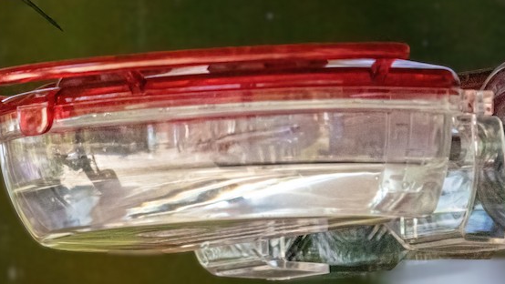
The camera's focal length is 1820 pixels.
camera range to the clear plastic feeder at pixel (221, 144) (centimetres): 51.8
